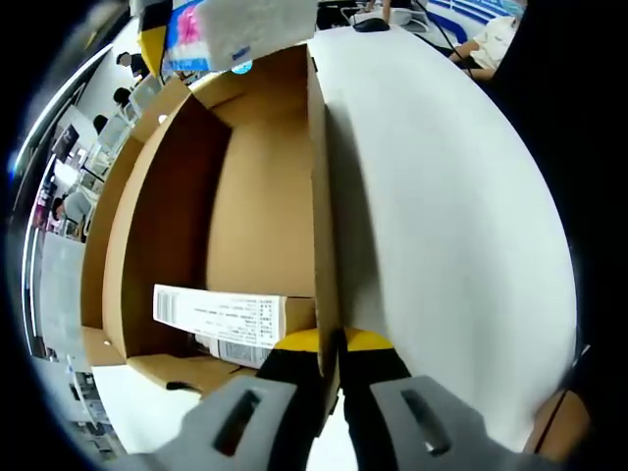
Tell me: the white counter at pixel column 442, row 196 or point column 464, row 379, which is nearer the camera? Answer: point column 464, row 379
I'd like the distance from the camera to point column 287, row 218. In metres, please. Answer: ~0.182 m
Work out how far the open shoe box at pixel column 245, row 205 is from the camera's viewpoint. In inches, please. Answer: ~7.7 in
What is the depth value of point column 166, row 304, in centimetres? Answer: ~10.9 cm
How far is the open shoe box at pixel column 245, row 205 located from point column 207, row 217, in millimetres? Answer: ~53 mm
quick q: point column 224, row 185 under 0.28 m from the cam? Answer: yes
